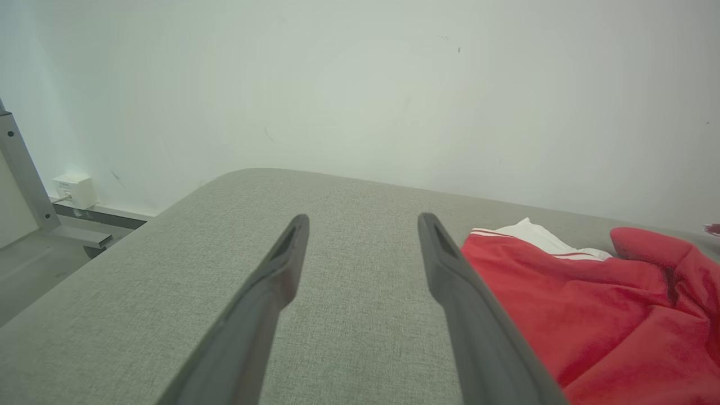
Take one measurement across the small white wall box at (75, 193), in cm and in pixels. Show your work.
True span ≈ 10.8 cm
Endpoints: (69, 173), (81, 209)
Span in pixels = √((81 − 69)² + (209 − 173)²) = 38 px
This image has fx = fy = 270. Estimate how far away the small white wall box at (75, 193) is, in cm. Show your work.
Distance = focal length × true span / span in pixels = 270 × 10.8 / 38 = 76.7 cm
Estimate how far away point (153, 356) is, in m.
0.194
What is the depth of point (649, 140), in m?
0.568
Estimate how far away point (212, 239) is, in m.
0.310
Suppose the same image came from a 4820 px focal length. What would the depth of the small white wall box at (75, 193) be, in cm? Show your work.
Distance = focal length × true span / span in pixels = 4820 × 10.8 / 38 = 1369.9 cm
